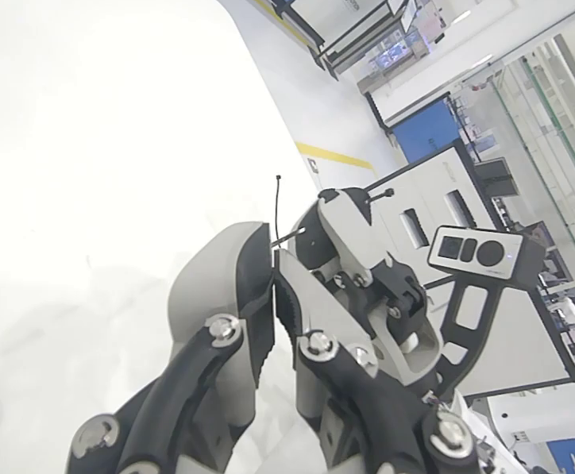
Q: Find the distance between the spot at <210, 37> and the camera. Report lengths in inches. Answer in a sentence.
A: From the lens, the spot at <210, 37> is about 19.4in away.
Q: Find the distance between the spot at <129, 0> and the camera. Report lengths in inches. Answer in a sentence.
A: From the lens, the spot at <129, 0> is about 14.6in away.
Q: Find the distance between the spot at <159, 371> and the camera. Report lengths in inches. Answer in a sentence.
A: From the lens, the spot at <159, 371> is about 8.7in away.
